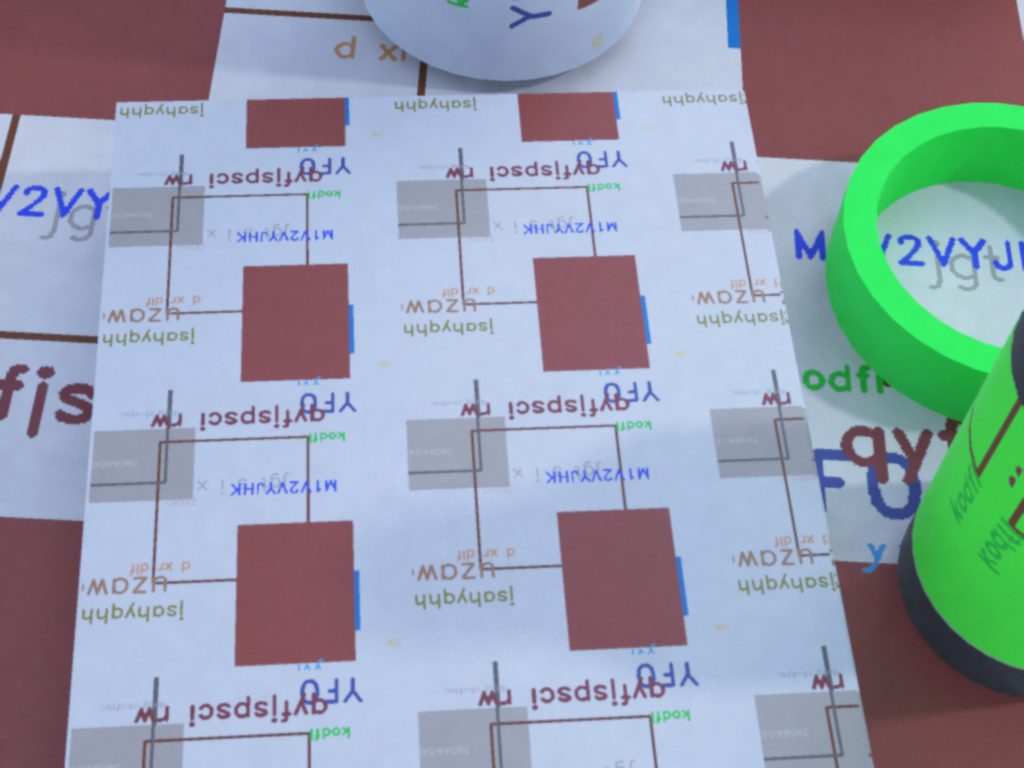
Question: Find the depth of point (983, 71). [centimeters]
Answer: 50.5 cm.

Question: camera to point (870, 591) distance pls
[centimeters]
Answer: 40.9 cm.

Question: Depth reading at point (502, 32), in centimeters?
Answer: 47.0 cm.

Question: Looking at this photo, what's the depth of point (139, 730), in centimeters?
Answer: 34.8 cm.

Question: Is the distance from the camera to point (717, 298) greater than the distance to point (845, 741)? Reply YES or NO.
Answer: YES.

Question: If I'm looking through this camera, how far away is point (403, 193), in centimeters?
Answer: 42.8 cm.

